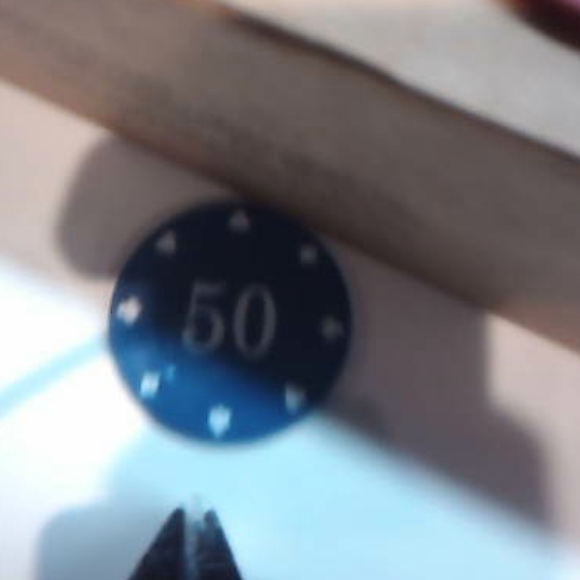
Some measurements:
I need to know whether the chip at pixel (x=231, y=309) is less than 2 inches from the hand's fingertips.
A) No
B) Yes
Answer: B) Yes
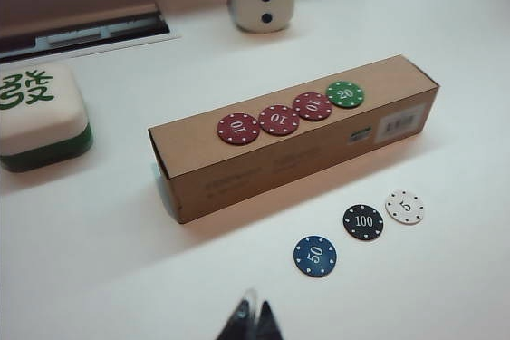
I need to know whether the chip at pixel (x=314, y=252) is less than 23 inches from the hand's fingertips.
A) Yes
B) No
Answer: A) Yes
